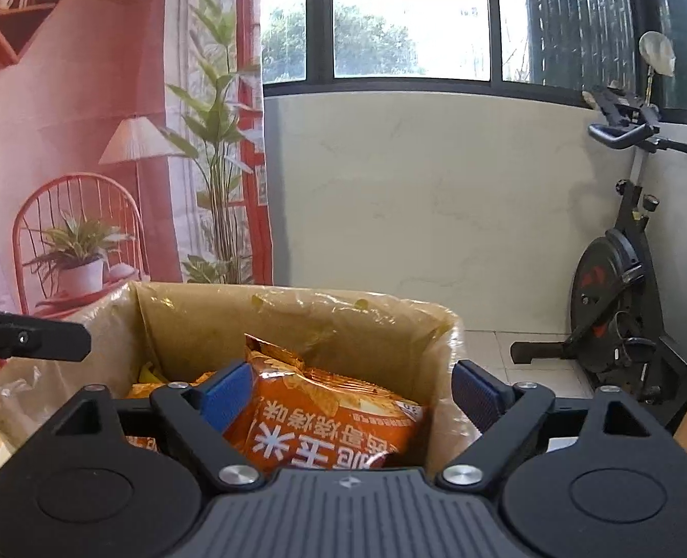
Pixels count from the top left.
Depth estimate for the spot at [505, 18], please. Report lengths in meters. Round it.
~1.19 meters.
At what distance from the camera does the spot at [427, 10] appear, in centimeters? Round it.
~126 centimeters.
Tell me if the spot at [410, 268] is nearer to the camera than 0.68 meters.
No.
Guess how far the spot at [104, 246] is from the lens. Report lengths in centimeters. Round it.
~92 centimeters.
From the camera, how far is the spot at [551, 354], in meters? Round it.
~1.34 meters.
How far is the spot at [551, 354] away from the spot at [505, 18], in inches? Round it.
~54 inches.
